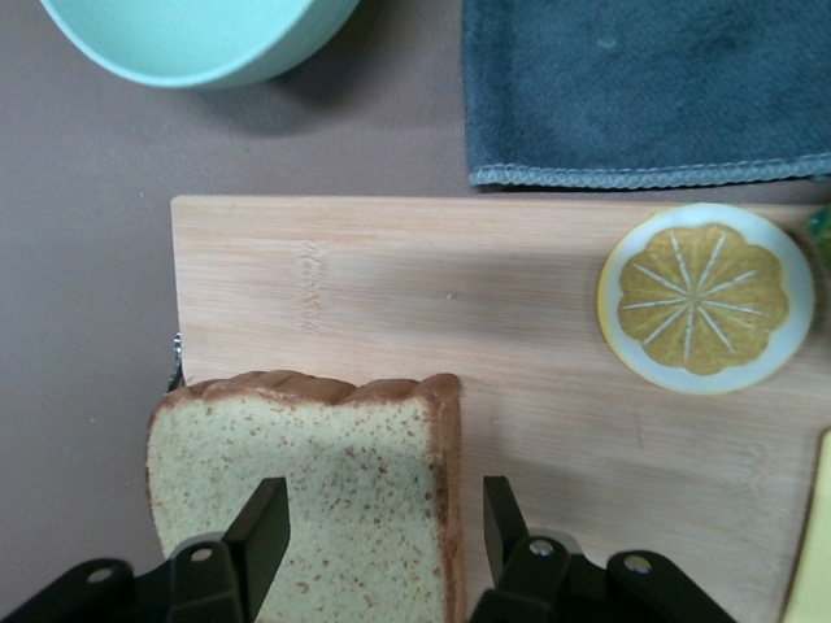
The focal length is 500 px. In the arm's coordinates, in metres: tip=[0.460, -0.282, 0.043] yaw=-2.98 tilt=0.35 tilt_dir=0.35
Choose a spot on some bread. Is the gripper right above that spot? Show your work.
Bread: at (368, 454)
Spot straight below the gripper: (404, 471)
Gap right in the picture ≈ -0.015 m
Gap up in the picture ≈ 0.003 m
Picture right, in the arm's axes = (cos(yaw), sin(yaw)) = (cos(-2.98), sin(-2.98)) = (-0.987, -0.161)
Picture up, in the arm's axes = (-sin(yaw), cos(yaw)) = (0.161, -0.987)
Move = gap right * picture right + gap up * picture up = -0.015 * (-0.987, -0.161) + 0.003 * (0.161, -0.987) = (0.015, -0.001) m
New position = tip + move = (0.460, -0.282) + (0.015, -0.001) = (0.475, -0.283) m
Length of the move = sqrt(0.015^2 + (-0.001)^2) = 0.015 m
Lined up (within 0.02 m)? 0.015 < 0.02, so yes
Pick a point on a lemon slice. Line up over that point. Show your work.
Lemon slice: at (705, 292)
Spot straight below the gripper: (404, 471)
Gap right in the picture ≈ 0.093 m
Gap up in the picture ≈ 0.066 m
Picture right, in the arm's axes = (cos(yaw), sin(yaw)) = (cos(-2.98), sin(-2.98)) = (-0.987, -0.161)
Picture up, in the arm's axes = (-sin(yaw), cos(yaw)) = (0.161, -0.987)
Move = gap right * picture right + gap up * picture up = 0.093 * (-0.987, -0.161) + 0.066 * (0.161, -0.987) = (-0.081, -0.080) m
New position = tip + move = (0.460, -0.282) + (-0.081, -0.080) = (0.379, -0.362) m
Length of the move = sqrt((-0.081)^2 + (-0.080)^2) = 0.114 m
Lined up to begin with (within 0.02 m)? 0.114 >= 0.02, so no
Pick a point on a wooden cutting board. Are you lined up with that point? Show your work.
Wooden cutting board: at (356, 291)
Spot straight below the gripper: (404, 471)
Gap right in the picture ≈ -0.024 m
Gap up in the picture ≈ 0.062 m
Picture right, in the arm's axes = (cos(yaw), sin(yaw)) = (cos(-2.98), sin(-2.98)) = (-0.987, -0.161)
Picture up, in the arm's axes = (-sin(yaw), cos(yaw)) = (0.161, -0.987)
Move = gap right * picture right + gap up * picture up = -0.024 * (-0.987, -0.161) + 0.062 * (0.161, -0.987) = (0.034, -0.057) m
New position = tip + move = (0.460, -0.282) + (0.034, -0.057) = (0.494, -0.339) m
Length of the move = sqrt(0.034^2 + (-0.057)^2) = 0.066 m
Lined up (within 0.02 m)? 0.066 >= 0.02, so no
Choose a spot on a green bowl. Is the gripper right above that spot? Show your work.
Green bowl: at (174, 44)
Spot straight below the gripper: (404, 471)
Gap right in the picture ≈ -0.087 m
Gap up in the picture ≈ 0.153 m
Picture right, in the arm's axes = (cos(yaw), sin(yaw)) = (cos(-2.98), sin(-2.98)) = (-0.987, -0.161)
Picture up, in the arm's axes = (-sin(yaw), cos(yaw)) = (0.161, -0.987)
Move = gap right * picture right + gap up * picture up = -0.087 * (-0.987, -0.161) + 0.153 * (0.161, -0.987) = (0.111, -0.137) m
New position = tip + move = (0.460, -0.282) + (0.111, -0.137) = (0.571, -0.419) m
Length of the move = sqrt(0.111^2 + (-0.137)^2) = 0.176 m
Lined up (within 0.02 m)? 0.176 >= 0.02, so no
